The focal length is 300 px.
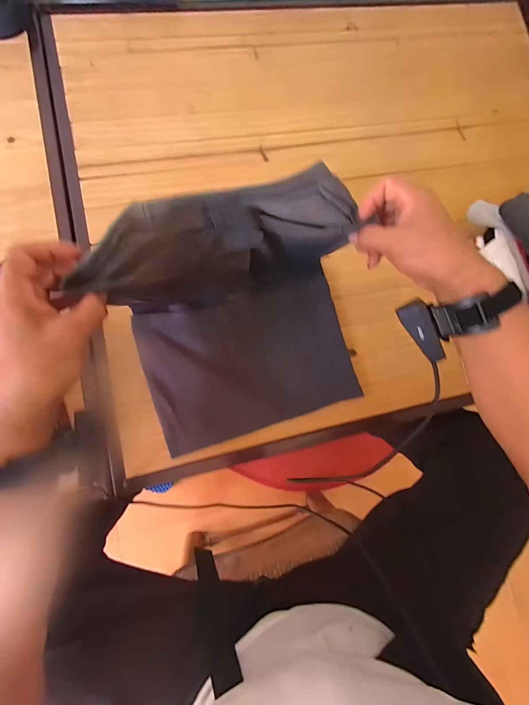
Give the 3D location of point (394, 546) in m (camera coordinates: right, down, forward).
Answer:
(0.183, 0.274, 0.419)

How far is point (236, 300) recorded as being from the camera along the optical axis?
44.9 cm

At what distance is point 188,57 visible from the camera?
19.89 inches

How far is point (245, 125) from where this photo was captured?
52.0cm

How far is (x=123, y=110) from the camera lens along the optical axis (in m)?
0.496

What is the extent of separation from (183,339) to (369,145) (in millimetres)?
517

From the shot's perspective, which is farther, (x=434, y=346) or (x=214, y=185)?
(x=214, y=185)

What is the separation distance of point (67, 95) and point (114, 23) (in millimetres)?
160

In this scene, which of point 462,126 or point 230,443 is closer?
point 230,443

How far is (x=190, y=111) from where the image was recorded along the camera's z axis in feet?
1.653

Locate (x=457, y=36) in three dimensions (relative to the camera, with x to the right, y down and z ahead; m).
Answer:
(0.369, -0.605, 0.570)

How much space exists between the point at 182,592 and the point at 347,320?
45.3 centimetres

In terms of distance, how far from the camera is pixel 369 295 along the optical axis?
0.464 meters

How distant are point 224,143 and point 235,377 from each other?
398 millimetres

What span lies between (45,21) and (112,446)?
69.9 cm

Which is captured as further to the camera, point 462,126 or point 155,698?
point 462,126

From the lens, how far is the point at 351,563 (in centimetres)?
42.3

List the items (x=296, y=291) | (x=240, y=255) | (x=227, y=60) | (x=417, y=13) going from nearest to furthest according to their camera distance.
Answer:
(x=240, y=255) < (x=296, y=291) < (x=227, y=60) < (x=417, y=13)

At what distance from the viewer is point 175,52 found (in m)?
0.506

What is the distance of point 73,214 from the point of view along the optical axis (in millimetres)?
452

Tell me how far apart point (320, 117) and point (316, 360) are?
1.549 feet

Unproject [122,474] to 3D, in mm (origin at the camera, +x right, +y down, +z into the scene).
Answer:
(-199, 171, 414)

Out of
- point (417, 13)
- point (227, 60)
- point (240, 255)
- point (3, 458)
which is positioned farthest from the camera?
point (417, 13)
